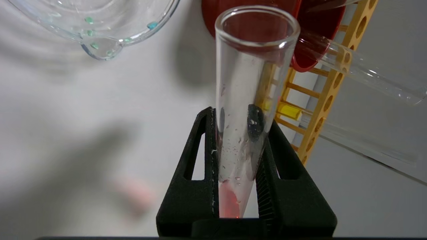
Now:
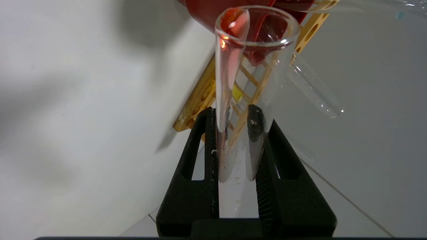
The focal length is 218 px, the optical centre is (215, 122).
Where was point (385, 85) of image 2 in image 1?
out of view
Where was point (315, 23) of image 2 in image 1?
[362, 16]
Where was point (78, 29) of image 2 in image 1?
[147, 83]
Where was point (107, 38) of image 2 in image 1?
[169, 85]
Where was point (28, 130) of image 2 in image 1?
[122, 173]
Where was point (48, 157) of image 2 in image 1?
[138, 197]
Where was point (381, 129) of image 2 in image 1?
out of view
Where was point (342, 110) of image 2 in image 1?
out of view
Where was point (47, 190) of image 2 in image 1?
[141, 230]
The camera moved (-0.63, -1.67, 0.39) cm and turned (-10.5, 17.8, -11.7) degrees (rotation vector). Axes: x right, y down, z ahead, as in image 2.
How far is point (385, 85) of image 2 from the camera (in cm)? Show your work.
Same point in image 1: out of view, so can't triangulate
Estimated depth: about 38.9 cm
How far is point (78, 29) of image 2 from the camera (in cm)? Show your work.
Same point in image 1: (147, 83)
Lens distortion: small
With the camera's turn undone = (147, 83) rotated by (10.5, -17.8, 11.7) degrees = (71, 5)
Disparity in y = 5 - 29 = -24 px
Pixels from centre = 5 - 122 = -117 px
Depth = (focal length * move down - pixels from centre * move ahead) / disparity = (218 * (-1.67) - (-117) * 0.39) / (-24) = (-364.06 - (-45.63)) / (-24) = -318.43 / (-24) = 13.3 cm
